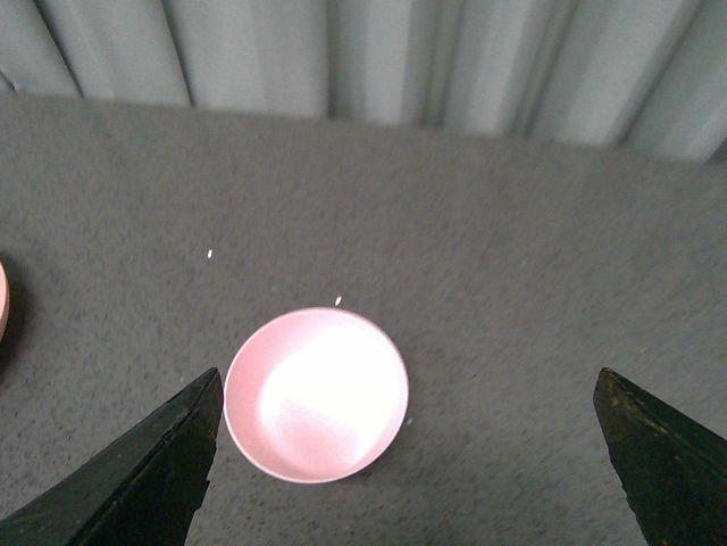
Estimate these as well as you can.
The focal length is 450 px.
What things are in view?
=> A pink bowl, part of a curved pinkish object at the left edge, two black gripper fingers, a dark speckled surface and pale grey curtain-like folds are in view.
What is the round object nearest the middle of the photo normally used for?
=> Holding or serving food
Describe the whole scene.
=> A pink bowl sits on a dark grey, speckled surface, with two black gripper fingers reaching in from the lower left and lower right. The curved edge of another object shows at the left side of the photo. Pale grey, curtain-like folds run along the back.
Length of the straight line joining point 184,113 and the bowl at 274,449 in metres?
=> 0.443 meters.
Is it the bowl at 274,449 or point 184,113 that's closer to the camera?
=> The bowl at 274,449.
